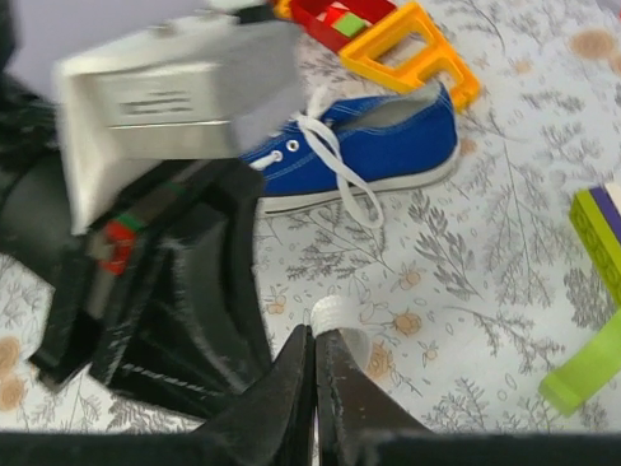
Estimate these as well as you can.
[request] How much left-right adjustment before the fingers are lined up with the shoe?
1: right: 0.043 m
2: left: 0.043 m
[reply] 1: right: 0.043 m
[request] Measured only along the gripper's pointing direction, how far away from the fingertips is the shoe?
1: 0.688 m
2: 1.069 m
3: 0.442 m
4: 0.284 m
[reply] 4: 0.284 m
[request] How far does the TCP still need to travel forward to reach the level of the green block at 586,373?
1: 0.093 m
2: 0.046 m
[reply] 1: 0.093 m
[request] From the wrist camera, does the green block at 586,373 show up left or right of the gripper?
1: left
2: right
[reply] 2: right
